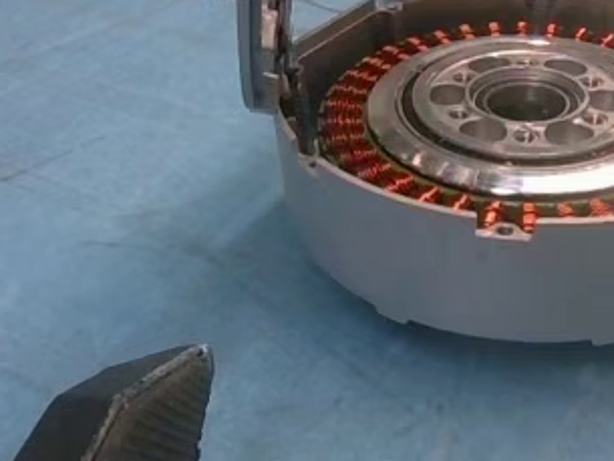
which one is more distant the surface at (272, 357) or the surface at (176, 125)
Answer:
the surface at (176, 125)
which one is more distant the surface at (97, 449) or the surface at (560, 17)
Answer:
the surface at (560, 17)
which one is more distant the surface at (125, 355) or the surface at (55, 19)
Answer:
the surface at (55, 19)
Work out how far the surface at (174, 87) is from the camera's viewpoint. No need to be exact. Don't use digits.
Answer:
two hundred twenty-eight millimetres
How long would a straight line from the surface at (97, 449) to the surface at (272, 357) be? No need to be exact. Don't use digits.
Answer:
seventy-two millimetres
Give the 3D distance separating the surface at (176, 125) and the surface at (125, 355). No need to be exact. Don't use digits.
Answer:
eighty-one millimetres
